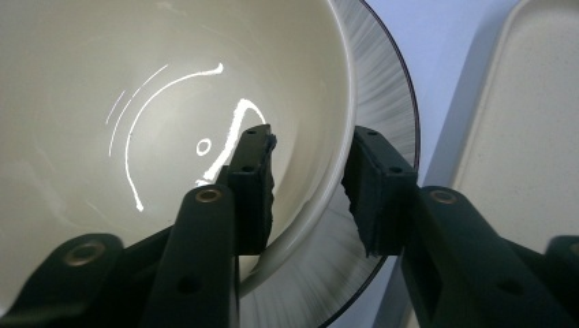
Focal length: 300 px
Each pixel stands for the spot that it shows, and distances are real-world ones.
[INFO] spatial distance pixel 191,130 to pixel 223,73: 3.3 cm.
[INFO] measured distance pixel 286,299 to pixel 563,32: 18.4 cm.
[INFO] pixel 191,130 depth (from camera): 14.9 cm.
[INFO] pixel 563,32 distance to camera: 14.7 cm.
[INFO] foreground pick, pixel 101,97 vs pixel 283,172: Pixel 283,172.
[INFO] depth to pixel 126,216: 14.0 cm.
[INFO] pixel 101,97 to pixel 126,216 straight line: 6.1 cm.
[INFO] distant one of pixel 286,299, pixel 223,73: Pixel 223,73.
